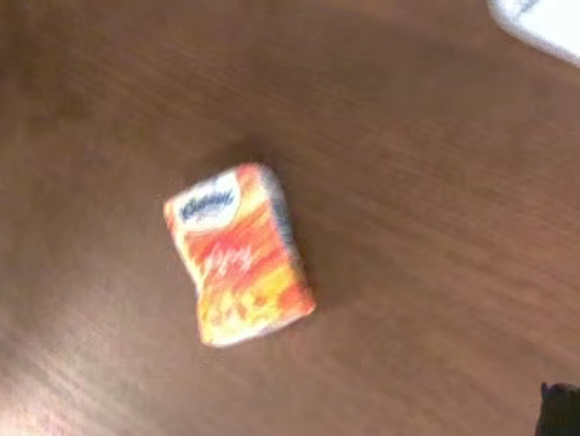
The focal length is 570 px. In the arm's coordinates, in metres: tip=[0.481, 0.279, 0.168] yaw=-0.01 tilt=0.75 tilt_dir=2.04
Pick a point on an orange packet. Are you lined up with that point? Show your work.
Orange packet: at (228, 216)
Spot straight below the gripper: (400, 368)
Offset right in the picture ≈ -0.073 m
Offset up in the picture ≈ 0.069 m
Picture right, in the arm's axes = (cos(yaw), sin(yaw)) = (cos(-0.01), sin(-0.01)) = (1.000, -0.010)
Picture up, in the arm's axes = (-sin(yaw), cos(yaw)) = (0.010, 1.000)
Move = offset right × picture right + offset up × picture up = -0.073 × (1.000, -0.010) + 0.069 × (0.010, 1.000) = (-0.072, 0.070) m
Goal = tip + move = (0.481, 0.279) + (-0.072, 0.070) = (0.409, 0.349) m
Distance to move = √((-0.072)² + 0.070²) = 0.100 m
Lined up (within 0.02 m)? 0.100 ≥ 0.02, so no
